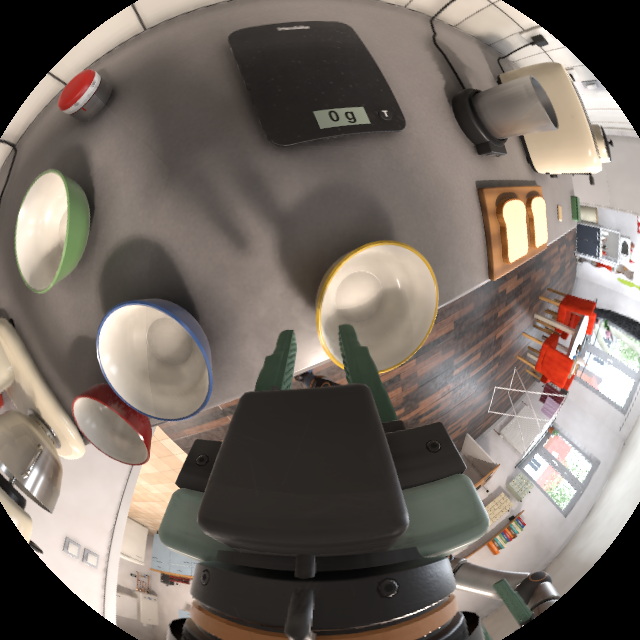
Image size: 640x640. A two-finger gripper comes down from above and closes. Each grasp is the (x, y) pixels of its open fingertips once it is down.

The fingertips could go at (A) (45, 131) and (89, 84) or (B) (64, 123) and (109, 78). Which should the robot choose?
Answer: B

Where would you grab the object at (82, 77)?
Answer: [[61, 121], [110, 70]]

